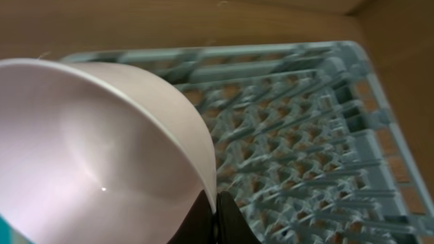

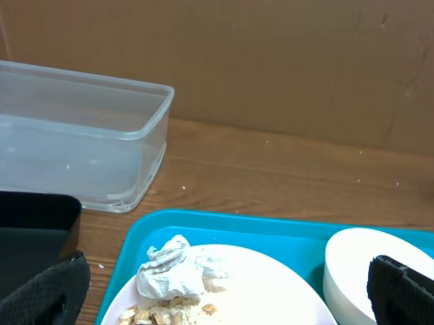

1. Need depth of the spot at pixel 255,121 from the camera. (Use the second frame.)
60.8 cm
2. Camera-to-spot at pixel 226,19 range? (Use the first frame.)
44.8 cm
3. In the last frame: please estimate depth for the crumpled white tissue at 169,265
24.6 cm
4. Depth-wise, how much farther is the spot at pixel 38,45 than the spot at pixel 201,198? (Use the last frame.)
16.5 cm
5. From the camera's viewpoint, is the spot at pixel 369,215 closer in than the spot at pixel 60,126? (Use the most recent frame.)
no
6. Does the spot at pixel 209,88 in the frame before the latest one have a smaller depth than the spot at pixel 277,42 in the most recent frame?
yes
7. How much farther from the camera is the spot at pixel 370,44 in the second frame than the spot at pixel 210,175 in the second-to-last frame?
43.0 cm
